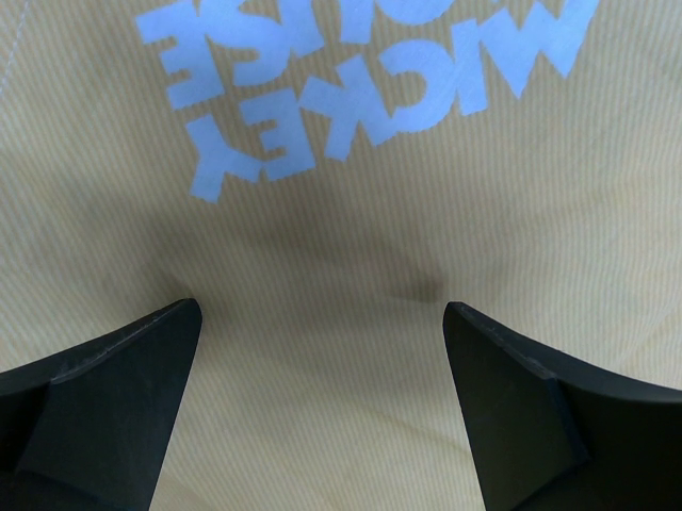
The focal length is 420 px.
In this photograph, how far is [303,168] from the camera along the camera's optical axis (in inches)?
5.04

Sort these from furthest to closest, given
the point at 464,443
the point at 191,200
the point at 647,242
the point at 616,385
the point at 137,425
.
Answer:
the point at 464,443 → the point at 647,242 → the point at 191,200 → the point at 137,425 → the point at 616,385

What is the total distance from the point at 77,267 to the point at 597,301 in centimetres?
19.0

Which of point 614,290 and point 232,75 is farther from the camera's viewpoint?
point 614,290

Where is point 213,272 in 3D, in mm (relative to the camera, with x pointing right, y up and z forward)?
(-41, -3, 139)

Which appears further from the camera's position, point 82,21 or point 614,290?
point 614,290

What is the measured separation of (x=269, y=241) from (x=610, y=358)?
0.150 meters

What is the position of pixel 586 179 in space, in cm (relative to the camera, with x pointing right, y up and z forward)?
(8.5, 2.8, 14.0)

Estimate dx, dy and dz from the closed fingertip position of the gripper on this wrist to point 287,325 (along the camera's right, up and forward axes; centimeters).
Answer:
(-1.2, -0.6, 0.1)

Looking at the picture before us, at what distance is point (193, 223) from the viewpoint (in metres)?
0.132

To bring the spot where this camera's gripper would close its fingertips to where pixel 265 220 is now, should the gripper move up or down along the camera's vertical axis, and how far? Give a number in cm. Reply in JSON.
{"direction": "up", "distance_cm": 3.0}

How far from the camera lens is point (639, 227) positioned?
150 mm

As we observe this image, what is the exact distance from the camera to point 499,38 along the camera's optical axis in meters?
0.119

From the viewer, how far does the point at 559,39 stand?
4.73 inches

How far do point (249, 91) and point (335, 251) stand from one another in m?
0.056

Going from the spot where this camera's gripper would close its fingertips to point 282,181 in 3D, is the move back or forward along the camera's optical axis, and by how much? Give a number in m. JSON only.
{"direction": "back", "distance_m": 0.020}

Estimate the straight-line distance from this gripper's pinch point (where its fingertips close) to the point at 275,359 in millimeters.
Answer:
27

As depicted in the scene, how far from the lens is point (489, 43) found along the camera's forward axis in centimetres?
11.9

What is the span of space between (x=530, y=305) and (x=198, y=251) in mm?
123

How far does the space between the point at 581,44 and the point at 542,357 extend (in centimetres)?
9.4

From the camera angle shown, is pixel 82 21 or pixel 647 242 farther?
pixel 647 242

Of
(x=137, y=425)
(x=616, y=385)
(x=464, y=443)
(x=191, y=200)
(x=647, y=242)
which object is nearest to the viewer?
(x=616, y=385)

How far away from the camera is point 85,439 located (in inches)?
3.27

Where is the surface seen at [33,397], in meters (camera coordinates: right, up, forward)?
(-0.051, -0.023, 0.069)

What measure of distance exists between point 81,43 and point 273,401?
0.133 meters

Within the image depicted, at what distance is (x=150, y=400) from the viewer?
4.38 inches

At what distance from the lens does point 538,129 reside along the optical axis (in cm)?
13.1
